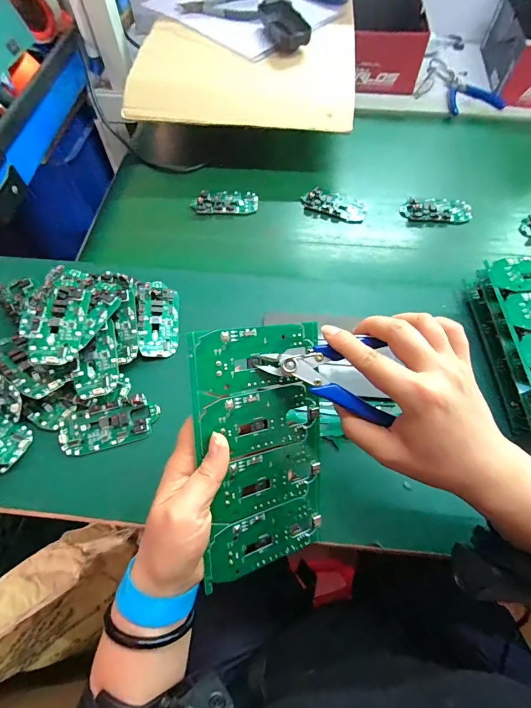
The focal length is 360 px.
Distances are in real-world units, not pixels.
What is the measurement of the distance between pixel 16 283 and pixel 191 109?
33.8cm

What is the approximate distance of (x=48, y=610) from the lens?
537mm

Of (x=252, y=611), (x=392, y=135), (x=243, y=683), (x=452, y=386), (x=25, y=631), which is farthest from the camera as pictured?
(x=392, y=135)

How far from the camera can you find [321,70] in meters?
0.53

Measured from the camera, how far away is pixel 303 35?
20.24 inches

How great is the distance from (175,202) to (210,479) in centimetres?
43.0

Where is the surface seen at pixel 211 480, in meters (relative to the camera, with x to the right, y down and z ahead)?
(-0.035, 0.082, 0.232)

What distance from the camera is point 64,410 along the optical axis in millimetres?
377

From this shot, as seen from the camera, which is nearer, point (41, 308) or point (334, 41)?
point (41, 308)

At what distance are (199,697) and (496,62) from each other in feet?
3.22

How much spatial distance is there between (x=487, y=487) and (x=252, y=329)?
183 mm

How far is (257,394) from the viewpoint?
265mm

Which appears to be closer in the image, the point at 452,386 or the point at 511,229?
the point at 452,386

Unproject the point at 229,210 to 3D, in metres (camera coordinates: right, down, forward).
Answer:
(-0.052, -0.209, 0.520)

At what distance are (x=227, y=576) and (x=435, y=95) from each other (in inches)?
31.16

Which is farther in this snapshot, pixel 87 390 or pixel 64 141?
pixel 64 141

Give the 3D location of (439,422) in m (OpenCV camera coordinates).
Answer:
(0.106, 0.042, 0.219)

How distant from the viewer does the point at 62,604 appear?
55.2 centimetres

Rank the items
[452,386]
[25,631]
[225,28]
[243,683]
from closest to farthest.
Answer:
[452,386] → [243,683] → [25,631] → [225,28]

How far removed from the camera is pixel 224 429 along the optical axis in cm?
25.3

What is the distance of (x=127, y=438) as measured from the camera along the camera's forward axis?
36.4 cm

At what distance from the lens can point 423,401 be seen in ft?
0.72

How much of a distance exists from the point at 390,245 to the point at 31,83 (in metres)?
0.57
